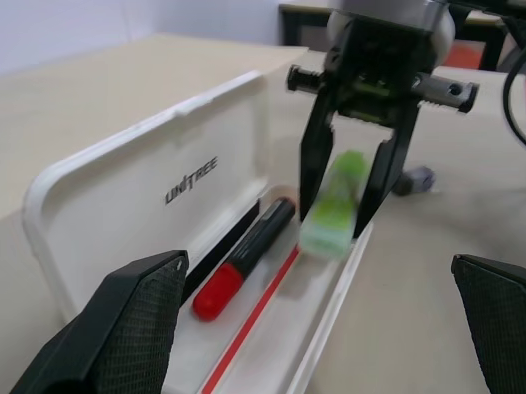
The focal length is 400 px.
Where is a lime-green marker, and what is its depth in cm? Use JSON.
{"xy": [334, 206], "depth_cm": 22.7}
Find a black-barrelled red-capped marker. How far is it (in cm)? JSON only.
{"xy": [240, 261], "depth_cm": 24.0}
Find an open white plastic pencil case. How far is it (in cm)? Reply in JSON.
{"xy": [126, 210], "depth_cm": 18.2}
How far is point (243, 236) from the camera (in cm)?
28.5
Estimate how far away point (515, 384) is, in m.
0.074
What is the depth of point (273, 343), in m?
0.211
